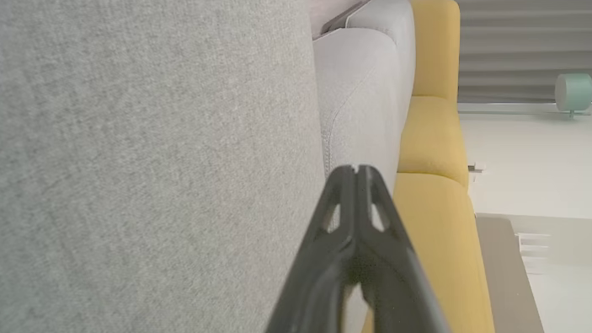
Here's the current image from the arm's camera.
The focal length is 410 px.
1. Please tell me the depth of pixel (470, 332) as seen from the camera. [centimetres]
97.9
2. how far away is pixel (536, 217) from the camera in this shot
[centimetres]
187.6
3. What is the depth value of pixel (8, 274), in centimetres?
12.2
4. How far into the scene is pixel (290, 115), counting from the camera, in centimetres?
30.5
